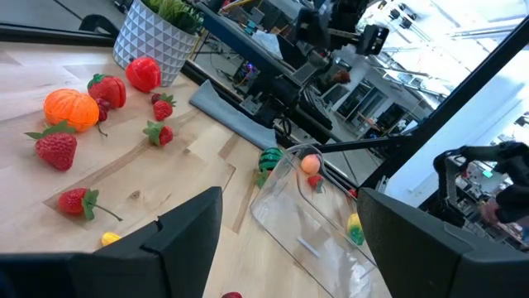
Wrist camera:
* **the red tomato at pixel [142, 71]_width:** 50 mm
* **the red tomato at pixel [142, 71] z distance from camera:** 403 mm
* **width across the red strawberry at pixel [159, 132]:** 32 mm
